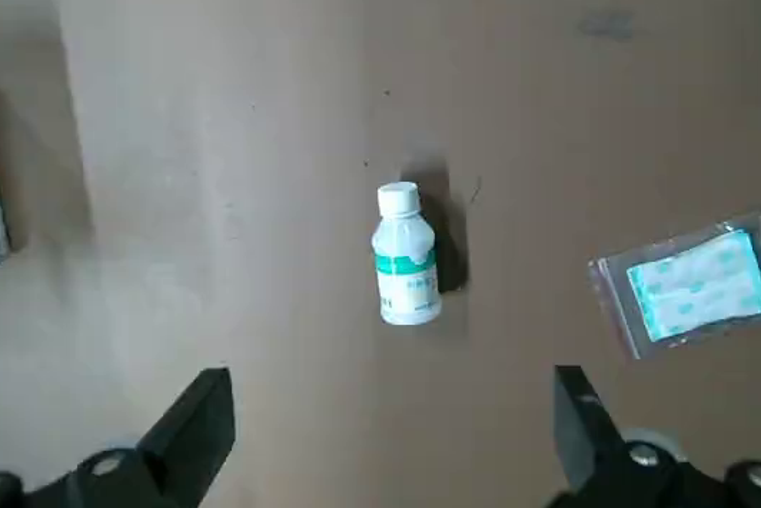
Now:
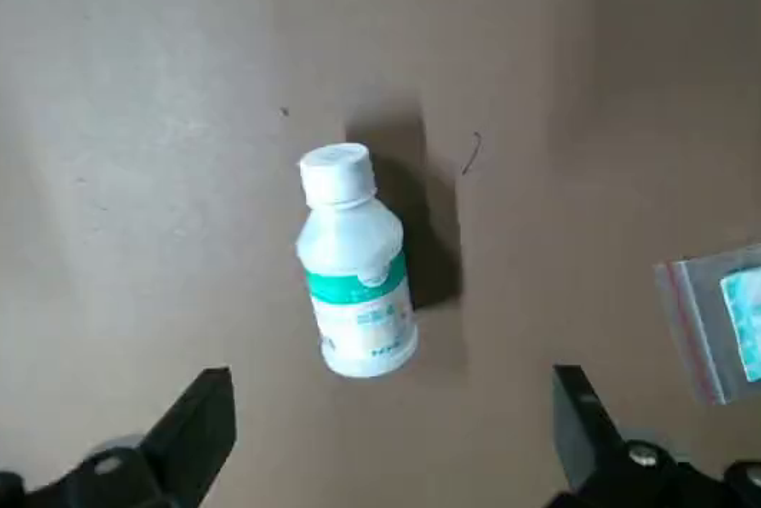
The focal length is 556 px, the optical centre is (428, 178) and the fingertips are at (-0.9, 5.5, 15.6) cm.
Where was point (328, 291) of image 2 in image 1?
[389, 266]
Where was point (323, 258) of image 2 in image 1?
[388, 246]
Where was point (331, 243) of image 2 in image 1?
[393, 237]
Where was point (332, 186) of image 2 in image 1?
[397, 203]
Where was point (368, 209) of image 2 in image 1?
[416, 219]
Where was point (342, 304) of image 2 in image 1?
[398, 274]
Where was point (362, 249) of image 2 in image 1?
[413, 241]
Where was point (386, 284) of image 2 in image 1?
[425, 264]
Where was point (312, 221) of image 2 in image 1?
[383, 224]
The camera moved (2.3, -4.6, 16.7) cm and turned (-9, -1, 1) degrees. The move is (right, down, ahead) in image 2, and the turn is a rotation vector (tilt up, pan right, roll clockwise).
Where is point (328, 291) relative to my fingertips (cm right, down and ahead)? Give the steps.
Same point in image 1: (389, 266)
Lens distortion: small
With the camera's turn undone = (389, 266) rotated by (9, 1, -1) degrees = (400, 178)
Disparity in y = 178 - 291 = -113 px
Pixels from centre = 178 - 178 = 0 px
Depth = (focal length * move down - pixels from centre * move ahead) / disparity = (556 * (-4.6) - 0 * 16.7) / (-113) = (-2557.6 - 0) / (-113) = -2557.6 / (-113) = 22.6 cm
Right of the camera = (x - centre x) * depth / focal length = (328 - 428) * 22.6 / 556 = -4.1 cm
Down from the camera = (y - centre y) * depth / focal length = (291 - 178) * 22.6 / 556 = 4.6 cm
Offset = (right, down, depth) - fingertips = (-4.1, 4.6, 22.6) - (-0.9, 5.5, 15.6) = (-3.2, -0.9, 7.0) cm
Between the fingers? no
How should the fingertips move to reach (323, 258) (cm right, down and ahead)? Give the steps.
Same point in image 1: (388, 246)
Lens distortion: small
With the camera's turn undone = (388, 246) rotated by (9, 1, -1) degrees = (398, 159)
Disparity in y = 159 - 258 = -99 px
Pixels from centre = 159 - 178 = -19 px
Depth = (focal length * move down - pixels from centre * move ahead) / disparity = (556 * (-4.6) - (-19) * 16.7) / (-99) = (-2557.6 - (-317.3)) / (-99) = -2240.3 / (-99) = 22.6 cm
Right of the camera = (x - centre x) * depth / focal length = (323 - 428) * 22.6 / 556 = -4.3 cm
Down from the camera = (y - centre y) * depth / focal length = (258 - 178) * 22.6 / 556 = 3.3 cm
Offset = (right, down, depth) - fingertips = (-4.3, 3.3, 22.6) - (-0.9, 5.5, 15.6) = (-3.4, -2.2, 7.0) cm
Between the fingers? no
